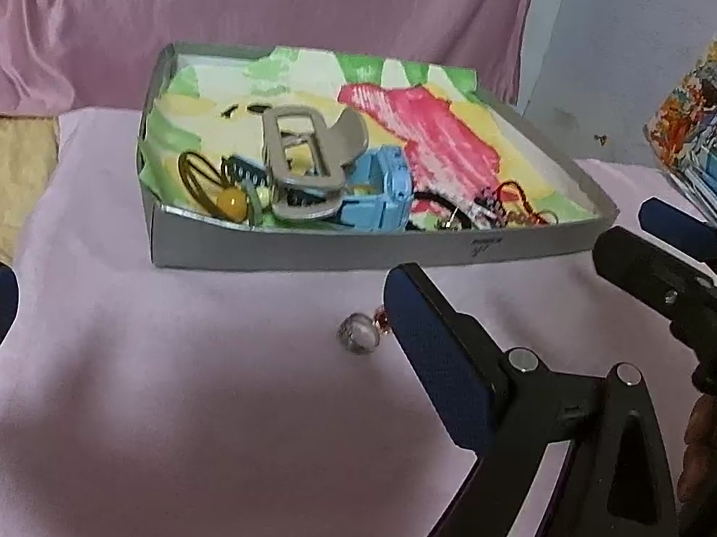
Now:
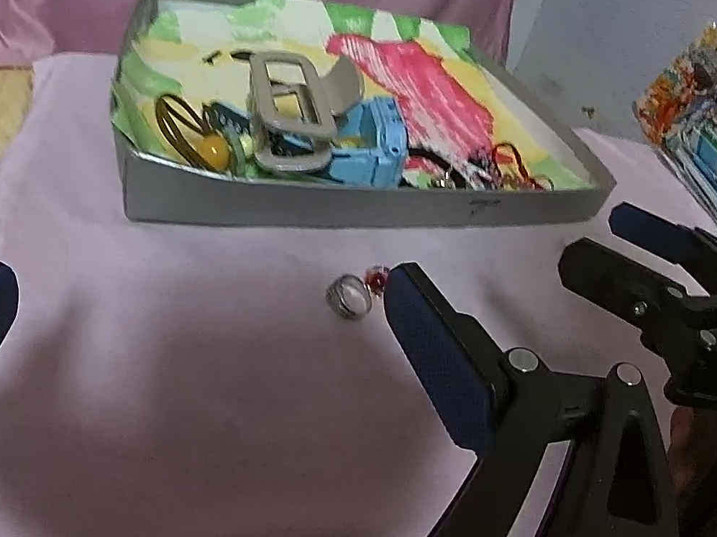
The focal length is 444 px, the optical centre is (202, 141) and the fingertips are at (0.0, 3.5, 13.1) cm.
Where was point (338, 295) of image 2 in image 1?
[349, 332]
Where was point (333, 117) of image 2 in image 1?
[342, 167]
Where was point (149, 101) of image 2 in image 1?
[172, 156]
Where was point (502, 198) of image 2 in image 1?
[504, 236]
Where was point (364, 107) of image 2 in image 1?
[372, 156]
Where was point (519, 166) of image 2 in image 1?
[524, 203]
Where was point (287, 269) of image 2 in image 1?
[301, 309]
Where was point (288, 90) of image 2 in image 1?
[300, 140]
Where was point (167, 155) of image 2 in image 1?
[190, 207]
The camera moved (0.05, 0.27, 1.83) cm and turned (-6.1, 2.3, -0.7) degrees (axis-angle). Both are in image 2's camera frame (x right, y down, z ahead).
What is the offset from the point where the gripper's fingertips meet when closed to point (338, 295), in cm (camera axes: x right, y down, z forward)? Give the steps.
Match in image 1: (349, 332)
Lens distortion: too large to triangulate
Depth ≈ 17.2 cm
Right of the camera ≈ 5.7 cm
Down from the camera ≈ 6.5 cm
Offset = (right, down, depth) − fingertips = (5.7, 6.5, 17.2) − (0.0, 3.5, 13.1) = (5.7, 3.0, 4.1) cm
Between the fingers? no
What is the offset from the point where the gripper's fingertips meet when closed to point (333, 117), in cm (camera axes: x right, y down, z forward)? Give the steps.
Match in image 1: (342, 167)
Lens distortion: too large to triangulate
Depth ≈ 19.7 cm
Right of the camera ≈ 6.0 cm
Down from the camera ≈ -1.1 cm
Offset = (right, down, depth) − fingertips = (6.0, -1.1, 19.7) − (0.0, 3.5, 13.1) = (6.0, -4.6, 6.6) cm
Between the fingers? no
